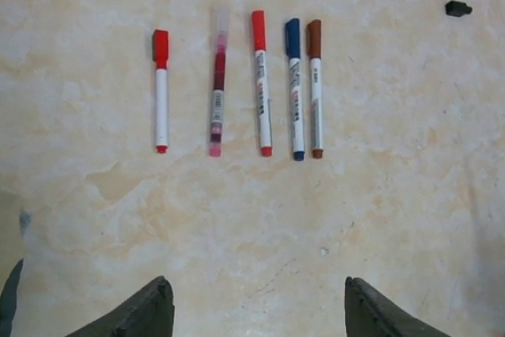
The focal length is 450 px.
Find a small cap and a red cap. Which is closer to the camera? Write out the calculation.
Small cap: pixel (293, 25), depth ≈ 43.2 cm
Red cap: pixel (161, 38), depth ≈ 37.6 cm
Comparison: 37.6 < 43.2
Closer to the camera: red cap
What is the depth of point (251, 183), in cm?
40.7
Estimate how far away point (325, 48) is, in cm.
45.5
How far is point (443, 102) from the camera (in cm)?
51.3
